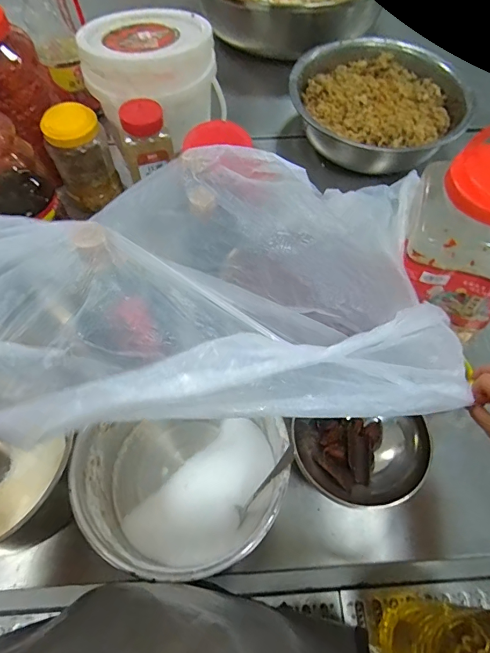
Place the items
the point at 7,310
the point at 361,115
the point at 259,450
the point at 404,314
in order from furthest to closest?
the point at 361,115
the point at 259,450
the point at 404,314
the point at 7,310

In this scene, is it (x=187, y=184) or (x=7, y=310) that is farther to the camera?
(x=187, y=184)

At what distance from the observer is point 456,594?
1.177 metres

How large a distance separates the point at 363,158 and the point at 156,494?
72.5 cm

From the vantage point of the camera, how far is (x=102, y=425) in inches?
20.39

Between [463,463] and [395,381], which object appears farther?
[463,463]

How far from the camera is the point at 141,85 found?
0.662m

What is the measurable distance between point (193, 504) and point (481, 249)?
0.466m

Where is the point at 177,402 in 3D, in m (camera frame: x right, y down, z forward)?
(-0.059, 0.066, 0.370)

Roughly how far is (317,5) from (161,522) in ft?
3.599

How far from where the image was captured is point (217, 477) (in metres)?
0.549

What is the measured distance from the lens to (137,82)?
66.0 cm

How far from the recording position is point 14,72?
2.172 ft

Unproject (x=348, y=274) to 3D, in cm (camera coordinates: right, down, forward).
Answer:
(11.6, -5.8, 47.8)

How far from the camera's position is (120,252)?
39.6 cm

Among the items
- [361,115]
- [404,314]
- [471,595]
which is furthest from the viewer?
[471,595]

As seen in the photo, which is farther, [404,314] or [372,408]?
[404,314]

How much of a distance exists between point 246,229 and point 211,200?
0.181ft

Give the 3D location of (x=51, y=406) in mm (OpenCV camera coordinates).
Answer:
(-155, 64, 340)

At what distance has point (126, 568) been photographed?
1.336ft

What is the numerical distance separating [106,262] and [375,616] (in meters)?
1.251

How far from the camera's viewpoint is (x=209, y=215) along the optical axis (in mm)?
487

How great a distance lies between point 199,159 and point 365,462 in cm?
43.6
